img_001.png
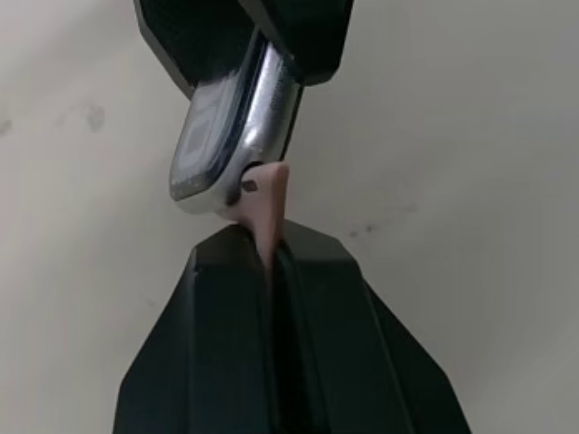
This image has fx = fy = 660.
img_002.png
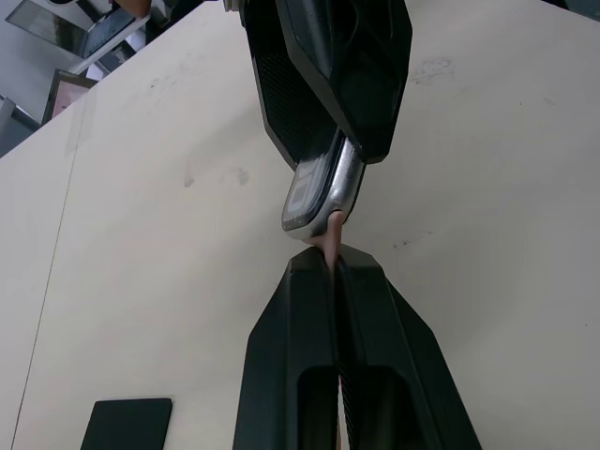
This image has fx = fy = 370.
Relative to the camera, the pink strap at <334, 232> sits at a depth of 85 mm.
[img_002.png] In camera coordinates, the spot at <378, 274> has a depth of 76 mm.
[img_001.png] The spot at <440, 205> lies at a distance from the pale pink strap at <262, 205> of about 92 mm.
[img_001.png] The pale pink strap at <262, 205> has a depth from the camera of 92 mm.
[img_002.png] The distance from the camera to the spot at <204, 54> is 424 mm.
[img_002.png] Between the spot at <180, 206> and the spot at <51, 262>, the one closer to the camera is the spot at <180, 206>.
